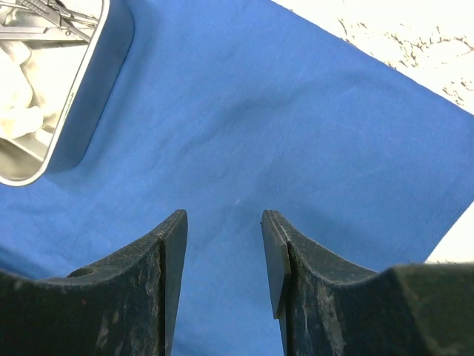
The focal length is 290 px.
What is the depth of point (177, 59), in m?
0.214
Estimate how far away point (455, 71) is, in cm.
18.9
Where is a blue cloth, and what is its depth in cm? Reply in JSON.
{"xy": [242, 111], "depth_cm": 21.1}
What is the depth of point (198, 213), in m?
0.227
